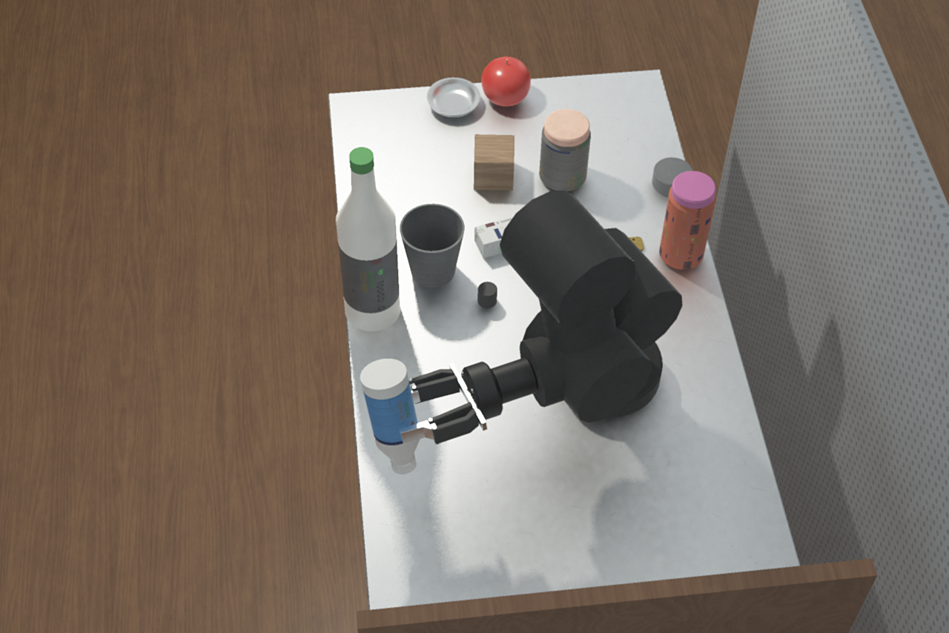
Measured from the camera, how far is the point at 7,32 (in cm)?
364.6

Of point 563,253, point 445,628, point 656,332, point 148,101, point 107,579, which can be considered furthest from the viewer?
point 148,101

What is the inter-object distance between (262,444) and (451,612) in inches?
59.04

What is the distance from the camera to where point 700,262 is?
2.001 m

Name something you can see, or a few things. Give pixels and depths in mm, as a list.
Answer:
- cylinder [668, 173]: 2081 mm

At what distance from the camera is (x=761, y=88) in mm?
2209

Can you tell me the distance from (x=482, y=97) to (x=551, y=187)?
0.721 ft

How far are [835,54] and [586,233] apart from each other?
1.679 feet

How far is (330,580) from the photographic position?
107.04 inches

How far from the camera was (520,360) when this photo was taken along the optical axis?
1.691 meters

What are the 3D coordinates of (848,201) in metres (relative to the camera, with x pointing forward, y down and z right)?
(1.864, -0.150, 0.488)

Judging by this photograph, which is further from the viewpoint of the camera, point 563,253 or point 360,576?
point 360,576

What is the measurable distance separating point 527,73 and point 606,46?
153.1 centimetres

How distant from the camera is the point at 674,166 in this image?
6.856ft

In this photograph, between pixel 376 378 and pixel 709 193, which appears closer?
pixel 376 378

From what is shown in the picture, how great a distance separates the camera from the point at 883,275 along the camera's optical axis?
176.4cm

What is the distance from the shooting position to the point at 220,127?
3.448 m

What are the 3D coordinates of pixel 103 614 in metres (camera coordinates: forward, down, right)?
(2.671, 0.556, -0.693)
